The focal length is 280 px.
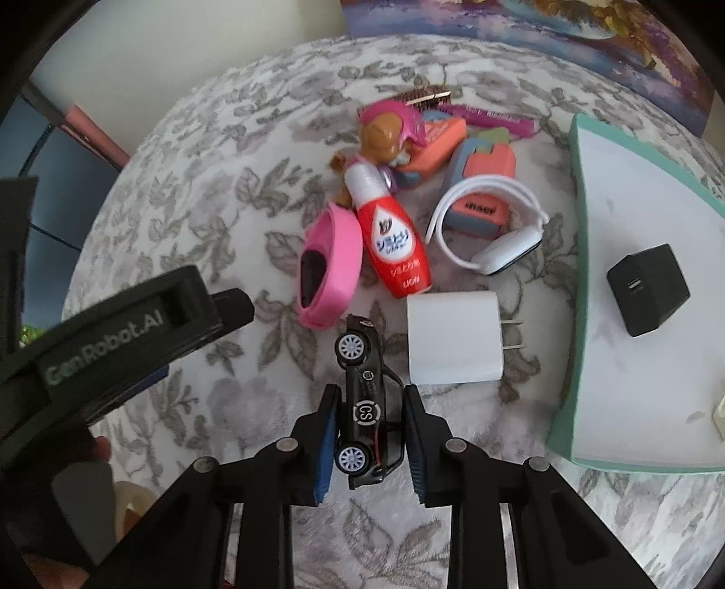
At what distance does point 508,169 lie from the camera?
0.450 feet

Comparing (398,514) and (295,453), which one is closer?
(295,453)

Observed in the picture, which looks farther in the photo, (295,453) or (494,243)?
(494,243)

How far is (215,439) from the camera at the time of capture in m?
0.16

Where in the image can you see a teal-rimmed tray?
[604, 378]

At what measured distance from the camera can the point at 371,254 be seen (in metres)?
0.14

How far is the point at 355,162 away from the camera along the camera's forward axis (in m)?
0.14

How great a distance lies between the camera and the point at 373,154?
136 mm

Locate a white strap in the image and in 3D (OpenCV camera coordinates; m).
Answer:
(508, 253), at (0.067, -0.031, 0.117)

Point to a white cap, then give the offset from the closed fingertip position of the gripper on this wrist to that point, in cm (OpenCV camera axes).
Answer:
(365, 183), offset (-0.2, -10.8, 0.5)

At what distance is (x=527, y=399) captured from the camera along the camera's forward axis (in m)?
0.12

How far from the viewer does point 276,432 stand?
15.4 cm

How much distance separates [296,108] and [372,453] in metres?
0.32

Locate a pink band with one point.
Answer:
[329, 266]

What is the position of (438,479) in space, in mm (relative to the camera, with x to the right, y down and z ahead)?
(20, 45, 67)

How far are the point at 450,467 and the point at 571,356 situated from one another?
102 millimetres

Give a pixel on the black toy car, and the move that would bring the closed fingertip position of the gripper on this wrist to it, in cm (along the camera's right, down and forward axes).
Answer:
(369,402), offset (0.0, -0.5, -2.6)

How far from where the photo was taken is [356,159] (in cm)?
14.5

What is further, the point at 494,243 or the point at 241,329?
the point at 241,329

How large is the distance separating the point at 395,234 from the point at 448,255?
0.03 m

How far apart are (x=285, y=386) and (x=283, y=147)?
21.1 centimetres

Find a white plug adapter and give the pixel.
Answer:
(451, 336)

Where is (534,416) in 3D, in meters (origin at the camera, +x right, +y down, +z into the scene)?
(0.088, 0.051, 0.121)
